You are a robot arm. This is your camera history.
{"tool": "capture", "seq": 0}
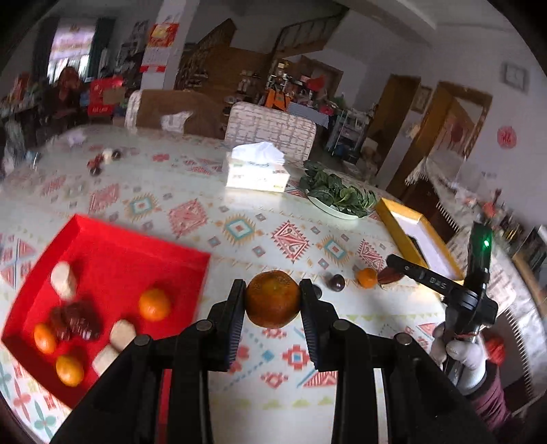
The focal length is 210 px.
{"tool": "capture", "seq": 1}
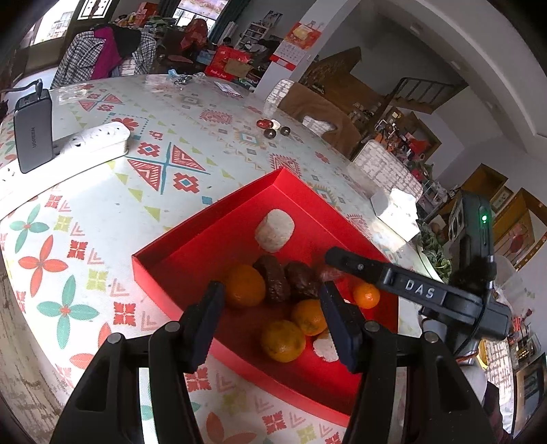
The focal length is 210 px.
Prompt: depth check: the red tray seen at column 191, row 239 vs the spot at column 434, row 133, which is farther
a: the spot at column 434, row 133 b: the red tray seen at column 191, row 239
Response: a

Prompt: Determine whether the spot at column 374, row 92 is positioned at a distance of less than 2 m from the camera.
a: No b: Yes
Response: a

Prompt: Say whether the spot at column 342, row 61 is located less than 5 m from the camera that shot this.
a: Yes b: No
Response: a

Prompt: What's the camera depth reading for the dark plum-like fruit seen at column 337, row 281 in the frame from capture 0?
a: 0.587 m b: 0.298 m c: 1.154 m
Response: b

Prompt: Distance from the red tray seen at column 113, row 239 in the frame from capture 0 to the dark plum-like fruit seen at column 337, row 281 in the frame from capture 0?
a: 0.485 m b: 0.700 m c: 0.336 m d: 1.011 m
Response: c

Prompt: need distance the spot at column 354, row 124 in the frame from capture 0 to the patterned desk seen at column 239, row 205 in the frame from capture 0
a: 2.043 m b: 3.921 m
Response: b

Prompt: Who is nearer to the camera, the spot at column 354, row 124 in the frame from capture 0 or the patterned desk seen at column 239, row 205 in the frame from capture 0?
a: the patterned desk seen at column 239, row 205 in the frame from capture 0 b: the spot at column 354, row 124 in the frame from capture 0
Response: a

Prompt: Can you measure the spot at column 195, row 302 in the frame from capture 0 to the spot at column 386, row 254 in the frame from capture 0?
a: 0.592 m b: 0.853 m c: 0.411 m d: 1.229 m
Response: c

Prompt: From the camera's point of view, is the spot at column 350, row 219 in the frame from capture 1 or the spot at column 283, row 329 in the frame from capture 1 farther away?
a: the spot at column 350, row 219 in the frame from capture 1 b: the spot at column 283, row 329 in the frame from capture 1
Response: a

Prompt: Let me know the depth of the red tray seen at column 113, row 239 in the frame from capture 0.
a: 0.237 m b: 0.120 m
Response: a

